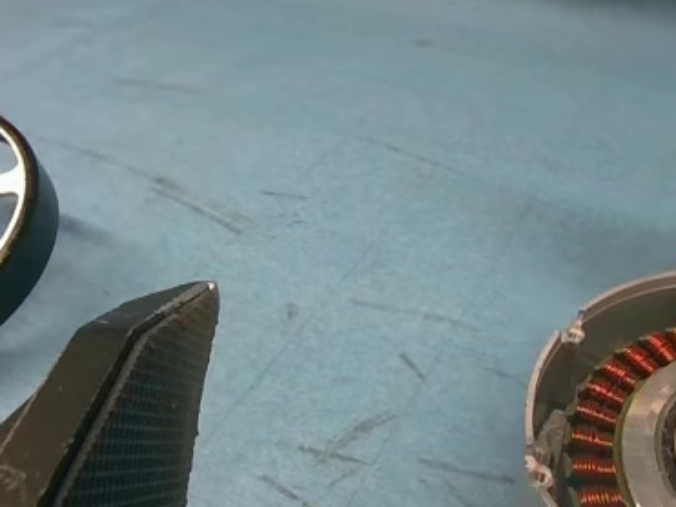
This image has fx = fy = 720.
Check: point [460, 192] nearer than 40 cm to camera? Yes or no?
yes
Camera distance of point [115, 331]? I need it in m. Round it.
0.08 m
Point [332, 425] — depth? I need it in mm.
166 mm
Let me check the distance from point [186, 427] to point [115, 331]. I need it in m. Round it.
0.02 m
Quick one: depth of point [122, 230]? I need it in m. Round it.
0.23 m
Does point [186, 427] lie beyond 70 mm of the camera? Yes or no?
yes
